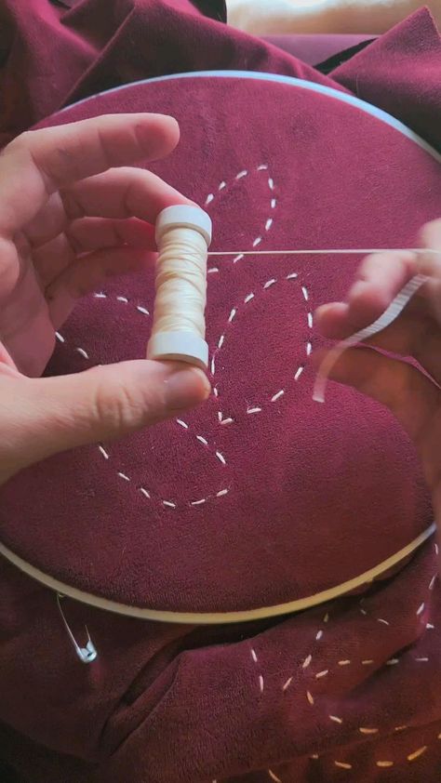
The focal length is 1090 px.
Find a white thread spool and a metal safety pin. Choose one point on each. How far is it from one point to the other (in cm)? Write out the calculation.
White thread spool: at (180, 286), depth ≈ 34.7 cm
Metal safety pin: at (79, 650), depth ≈ 40.4 cm
Gap in the image plane ≈ 13.5 cm
Depth gap = 40.4 - 34.7 = 5.7 cm
Total distance = sqrt(gap in the image plane^2 + depth gap^2) = sqrt(13.5^2 + 5.7^2) = 14.7 cm
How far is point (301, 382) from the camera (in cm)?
41.8
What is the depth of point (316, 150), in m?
0.449
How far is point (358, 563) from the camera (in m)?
0.401
